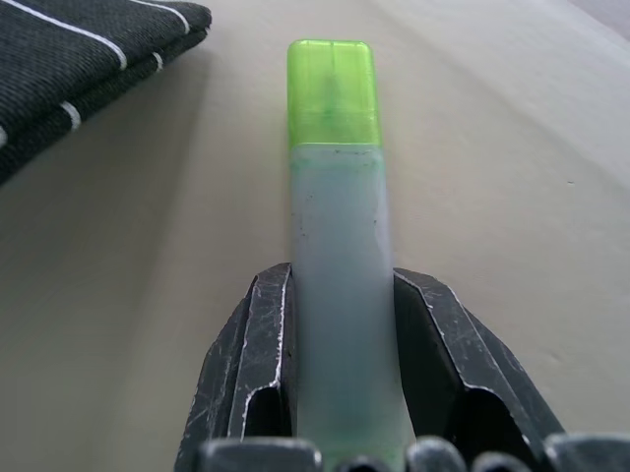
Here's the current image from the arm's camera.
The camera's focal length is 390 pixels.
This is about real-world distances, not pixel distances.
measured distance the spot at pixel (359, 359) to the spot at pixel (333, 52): 81 mm.
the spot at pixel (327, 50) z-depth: 107 mm.
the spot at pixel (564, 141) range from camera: 131 mm.
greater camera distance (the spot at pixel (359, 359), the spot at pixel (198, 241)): The spot at pixel (198, 241).
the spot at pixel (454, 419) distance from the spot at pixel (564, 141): 113 mm.
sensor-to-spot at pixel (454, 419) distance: 61 mm.
